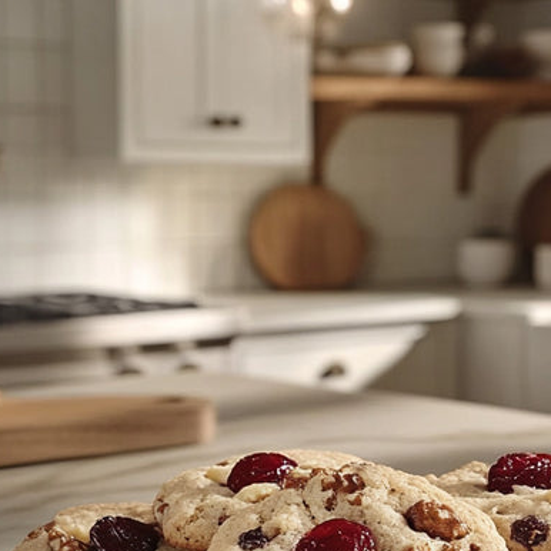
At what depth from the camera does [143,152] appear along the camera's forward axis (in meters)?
3.82

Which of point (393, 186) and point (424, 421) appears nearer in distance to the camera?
point (424, 421)

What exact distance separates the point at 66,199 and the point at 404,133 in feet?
4.01

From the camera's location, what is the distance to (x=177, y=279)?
14.2ft

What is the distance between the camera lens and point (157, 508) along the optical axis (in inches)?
41.3

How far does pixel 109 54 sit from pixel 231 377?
1742mm

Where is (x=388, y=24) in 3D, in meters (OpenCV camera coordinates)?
(0.37, -0.80, 4.68)

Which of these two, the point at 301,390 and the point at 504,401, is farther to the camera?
the point at 504,401

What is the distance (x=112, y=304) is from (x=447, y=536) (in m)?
2.71

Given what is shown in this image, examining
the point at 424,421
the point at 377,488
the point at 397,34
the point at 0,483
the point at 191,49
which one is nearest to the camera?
the point at 377,488

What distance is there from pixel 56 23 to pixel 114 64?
1.16 feet

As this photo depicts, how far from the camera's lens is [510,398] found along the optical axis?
155 inches

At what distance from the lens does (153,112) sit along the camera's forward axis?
3817 mm

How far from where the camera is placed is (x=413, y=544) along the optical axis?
890 mm

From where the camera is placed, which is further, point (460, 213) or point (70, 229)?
point (460, 213)

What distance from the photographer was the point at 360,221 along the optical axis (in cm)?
466

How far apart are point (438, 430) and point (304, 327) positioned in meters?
1.96

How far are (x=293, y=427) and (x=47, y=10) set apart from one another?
248 centimetres

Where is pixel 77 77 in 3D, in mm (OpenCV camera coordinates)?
(-537, -538, 4031)

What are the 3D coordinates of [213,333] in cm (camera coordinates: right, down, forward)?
(-15, 14, 350)

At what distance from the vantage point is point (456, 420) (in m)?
1.88

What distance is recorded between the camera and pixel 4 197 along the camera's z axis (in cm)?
402

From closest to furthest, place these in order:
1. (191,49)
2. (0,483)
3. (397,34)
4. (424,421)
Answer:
(0,483) → (424,421) → (191,49) → (397,34)
